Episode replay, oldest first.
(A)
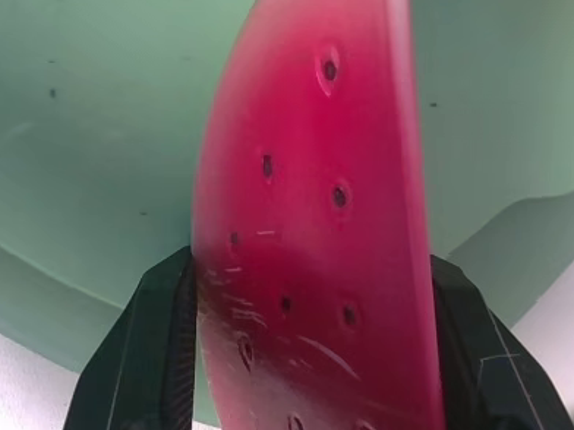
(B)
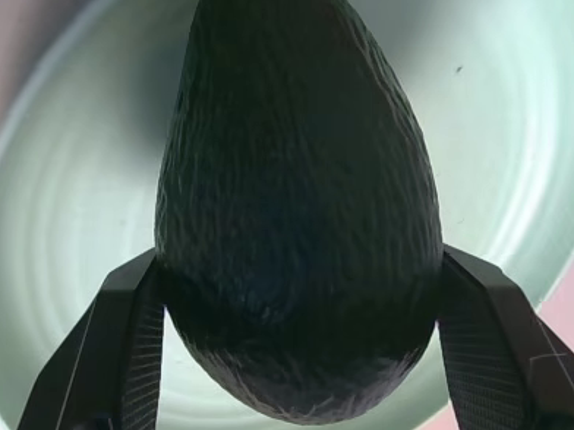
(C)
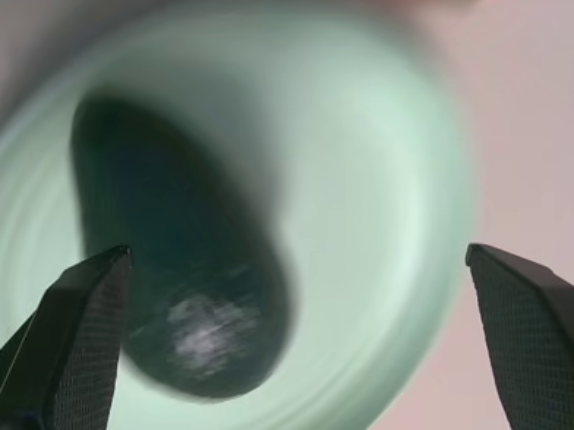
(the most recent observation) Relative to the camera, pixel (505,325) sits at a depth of 4.4 inches.
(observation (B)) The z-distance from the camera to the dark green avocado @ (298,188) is 3.7 inches.
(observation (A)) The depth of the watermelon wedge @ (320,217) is 3.2 inches.
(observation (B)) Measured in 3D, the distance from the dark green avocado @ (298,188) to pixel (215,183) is 0.6 inches.
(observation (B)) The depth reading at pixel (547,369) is 3.4 inches.
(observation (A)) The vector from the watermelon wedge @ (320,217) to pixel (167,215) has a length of 2.2 inches.
